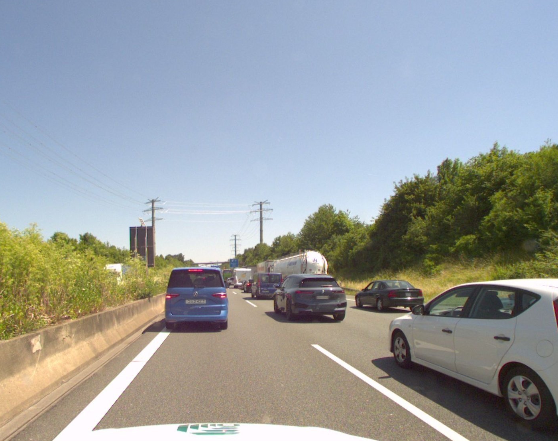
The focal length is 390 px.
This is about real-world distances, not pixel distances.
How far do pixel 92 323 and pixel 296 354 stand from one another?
4.23m

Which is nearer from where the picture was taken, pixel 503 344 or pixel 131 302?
pixel 503 344

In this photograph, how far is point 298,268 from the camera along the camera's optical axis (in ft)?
108

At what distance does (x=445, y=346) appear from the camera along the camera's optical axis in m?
5.59

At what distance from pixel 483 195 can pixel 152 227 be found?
29816 mm

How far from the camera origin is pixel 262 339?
9442 millimetres

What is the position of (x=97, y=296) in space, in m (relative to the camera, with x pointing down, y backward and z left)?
(1.60, -7.72, 3.95)

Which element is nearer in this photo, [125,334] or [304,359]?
[304,359]

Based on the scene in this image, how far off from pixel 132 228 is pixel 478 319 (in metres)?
17.3

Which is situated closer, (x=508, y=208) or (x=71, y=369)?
(x=71, y=369)

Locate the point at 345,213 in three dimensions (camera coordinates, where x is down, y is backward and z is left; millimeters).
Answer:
(-940, -81405, -12266)

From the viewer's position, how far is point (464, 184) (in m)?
40.9

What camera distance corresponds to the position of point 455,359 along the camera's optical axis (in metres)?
5.33

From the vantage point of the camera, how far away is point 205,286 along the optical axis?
421 inches

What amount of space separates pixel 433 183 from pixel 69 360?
4459 cm

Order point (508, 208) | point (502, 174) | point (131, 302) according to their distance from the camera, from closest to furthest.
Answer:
point (131, 302) < point (508, 208) < point (502, 174)

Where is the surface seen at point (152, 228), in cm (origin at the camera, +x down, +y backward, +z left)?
(37, -1932, 663)

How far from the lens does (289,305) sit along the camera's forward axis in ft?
46.1

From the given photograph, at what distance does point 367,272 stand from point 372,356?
42.6 meters

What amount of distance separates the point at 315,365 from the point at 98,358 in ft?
13.7

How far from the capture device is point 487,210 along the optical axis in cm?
3901

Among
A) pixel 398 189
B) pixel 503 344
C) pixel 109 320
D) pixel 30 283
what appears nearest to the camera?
pixel 503 344

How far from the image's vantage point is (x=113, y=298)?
33.0 ft
